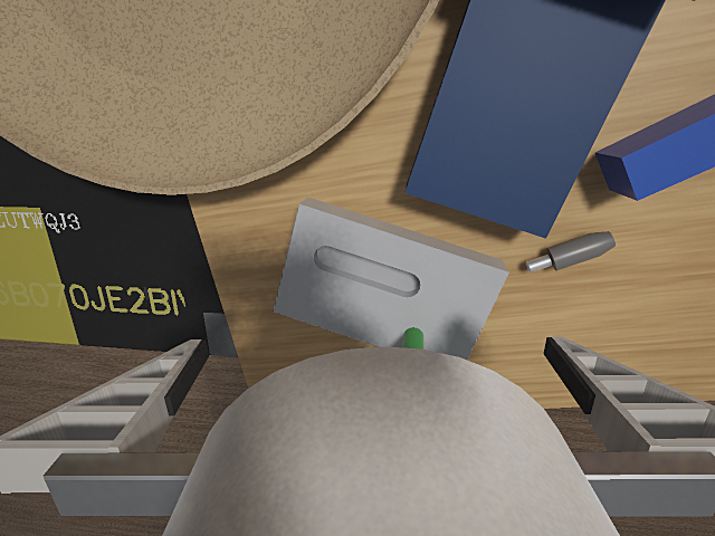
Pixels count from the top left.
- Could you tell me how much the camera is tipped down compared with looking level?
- ~68 deg
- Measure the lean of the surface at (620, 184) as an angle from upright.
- ~0 deg
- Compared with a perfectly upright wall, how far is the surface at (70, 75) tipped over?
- ~66 deg
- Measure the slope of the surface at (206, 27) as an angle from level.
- ~0 deg
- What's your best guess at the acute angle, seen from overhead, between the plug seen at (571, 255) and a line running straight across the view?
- ~24 deg
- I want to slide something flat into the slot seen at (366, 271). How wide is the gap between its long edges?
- ~0.012 meters
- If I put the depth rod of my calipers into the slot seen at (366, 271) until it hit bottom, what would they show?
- ~0.007 meters
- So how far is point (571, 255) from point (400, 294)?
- ~0.077 meters
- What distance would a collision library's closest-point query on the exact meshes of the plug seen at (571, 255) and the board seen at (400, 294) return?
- ~0.009 meters
